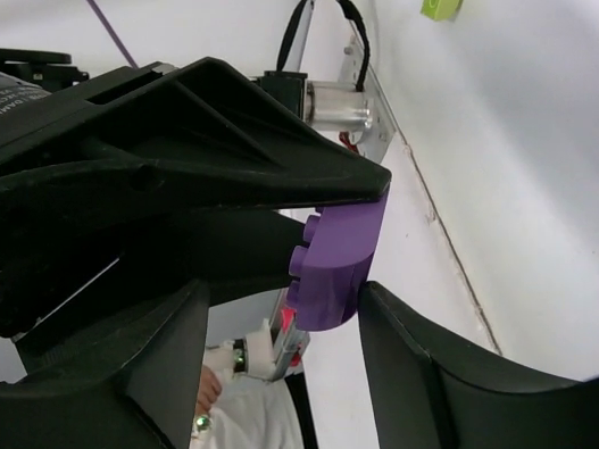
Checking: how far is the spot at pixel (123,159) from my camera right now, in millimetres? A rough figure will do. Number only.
116
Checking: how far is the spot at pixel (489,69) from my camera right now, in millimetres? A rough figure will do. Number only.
371
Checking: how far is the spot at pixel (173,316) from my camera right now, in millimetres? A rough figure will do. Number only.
106
